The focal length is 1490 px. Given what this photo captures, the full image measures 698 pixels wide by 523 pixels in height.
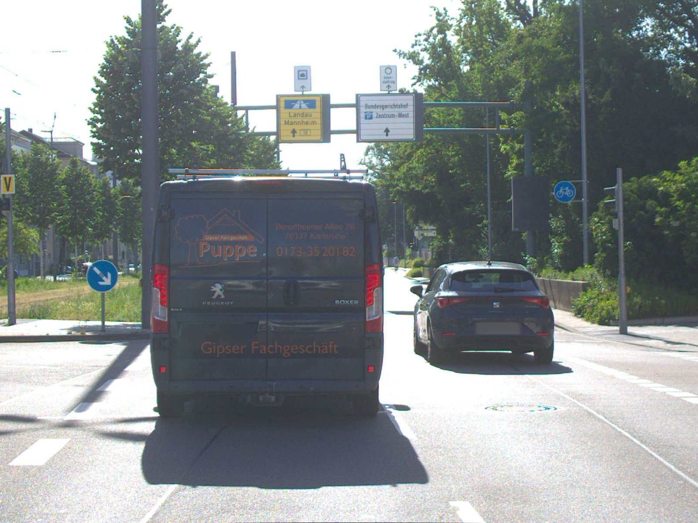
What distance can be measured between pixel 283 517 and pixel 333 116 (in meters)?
44.0

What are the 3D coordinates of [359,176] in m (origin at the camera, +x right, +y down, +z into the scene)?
(0.10, -0.78, 13.70)

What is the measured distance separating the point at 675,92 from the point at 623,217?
21.3 feet

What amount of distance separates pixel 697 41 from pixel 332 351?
45.4 metres

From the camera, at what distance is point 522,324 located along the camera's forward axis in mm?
19775

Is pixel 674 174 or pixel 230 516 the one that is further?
pixel 674 174

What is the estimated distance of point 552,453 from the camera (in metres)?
11.1

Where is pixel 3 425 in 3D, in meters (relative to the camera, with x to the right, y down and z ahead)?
(-2.99, 1.41, 12.94)

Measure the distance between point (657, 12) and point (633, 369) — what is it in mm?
34366

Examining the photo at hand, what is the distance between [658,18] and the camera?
51433 millimetres

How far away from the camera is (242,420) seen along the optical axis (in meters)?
13.2

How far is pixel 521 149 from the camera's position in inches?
2330

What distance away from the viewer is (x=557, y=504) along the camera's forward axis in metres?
8.97

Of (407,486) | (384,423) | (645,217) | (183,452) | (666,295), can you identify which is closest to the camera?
(407,486)

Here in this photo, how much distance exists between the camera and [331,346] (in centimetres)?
1247

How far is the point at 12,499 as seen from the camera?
9125mm

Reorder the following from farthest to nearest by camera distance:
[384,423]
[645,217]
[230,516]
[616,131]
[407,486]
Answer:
1. [616,131]
2. [645,217]
3. [384,423]
4. [407,486]
5. [230,516]

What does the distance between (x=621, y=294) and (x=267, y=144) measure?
2418 centimetres

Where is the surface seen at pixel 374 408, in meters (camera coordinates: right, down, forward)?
(0.22, 1.28, 13.10)

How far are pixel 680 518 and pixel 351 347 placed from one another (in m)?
4.42

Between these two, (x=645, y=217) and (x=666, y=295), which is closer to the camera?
(x=666, y=295)

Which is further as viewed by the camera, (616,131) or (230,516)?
(616,131)

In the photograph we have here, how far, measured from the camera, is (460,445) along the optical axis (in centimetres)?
1175
